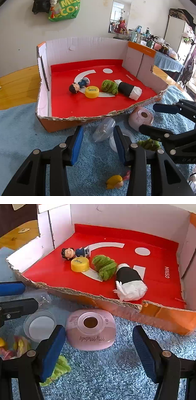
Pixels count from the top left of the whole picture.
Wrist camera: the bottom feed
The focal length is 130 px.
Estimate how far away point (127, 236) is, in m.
0.261
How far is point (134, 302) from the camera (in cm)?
15.1
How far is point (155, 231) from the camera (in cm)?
22.9
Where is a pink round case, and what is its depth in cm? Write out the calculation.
Pixel: (90, 331)
Edges: (66, 332), (115, 327)
Size in pixels = sqrt((115 - 66)**2 + (332 - 327)**2) = 49 px
Physical size ~ 4.4 cm
Distance = focal length * physical size / size in pixels = 130 * 4.4 / 49 = 11.7 cm
